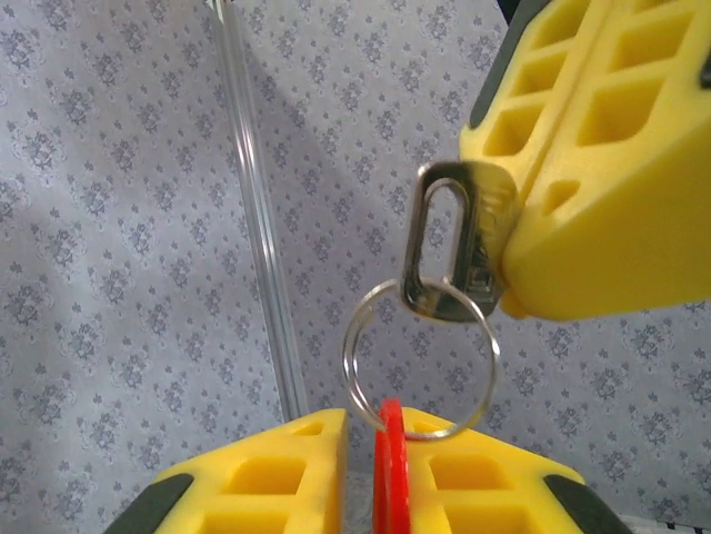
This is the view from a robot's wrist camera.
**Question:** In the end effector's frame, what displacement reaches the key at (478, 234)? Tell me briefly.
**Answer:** Roughly 17 mm right, 47 mm up and 5 mm back.

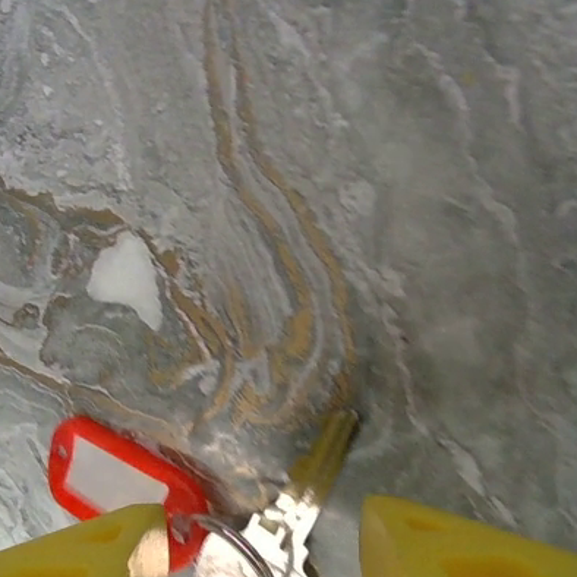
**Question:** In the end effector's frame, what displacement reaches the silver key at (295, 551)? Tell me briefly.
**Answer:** Roughly 6 mm right, 17 mm down and 10 mm forward.

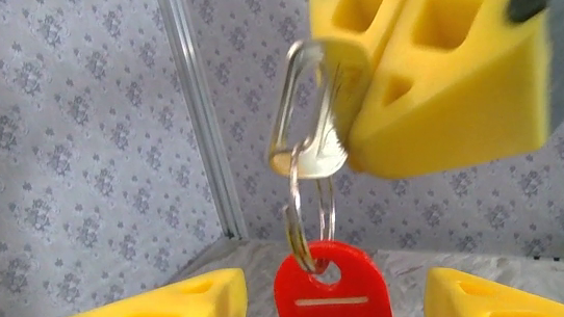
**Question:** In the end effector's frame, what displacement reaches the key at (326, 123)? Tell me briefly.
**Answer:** Roughly 2 mm left, 42 mm up and 2 mm back.

